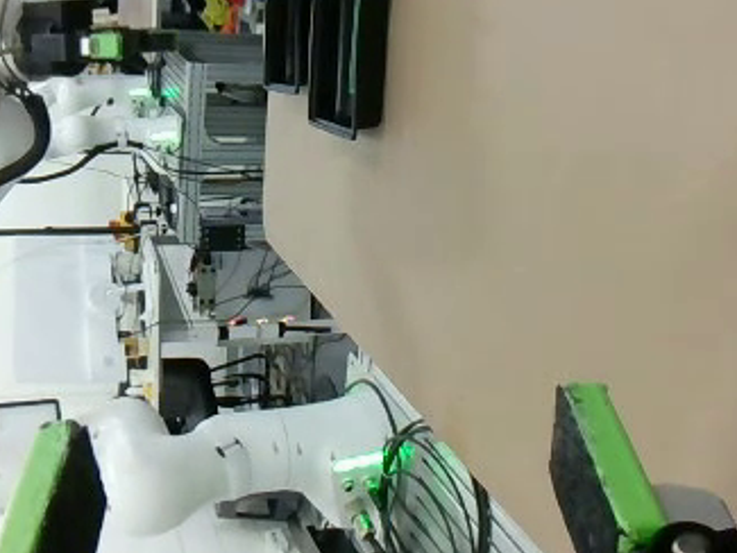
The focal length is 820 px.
The spot at (159,227) is further than the spot at (354,155) by how much? (in meters) Tell me briefly. -> My estimate is 2.16 metres.
Estimate, in the real 3D scene, the distance from the spot at (128,302) to the spot at (282,325). (in meters) Tell me briefly. -> About 0.84 metres.
Roughly how far is the spot at (438,139) from the spot at (198,91) in the actual scene? (in meters) Tell me briefly. -> approx 2.07 metres
Next, the distance between the spot at (159,227) and the spot at (354,155). (in meters) Tell me briefly. -> Close to 2.29 metres.
Depth of the spot at (282,325) from the viewer? (in meters) Tell me briefly. -> Looks like 3.48 metres.
Give me the range from the camera to the spot at (438,139). (in meters) Tell me briefly. -> Its depth is about 0.65 metres.
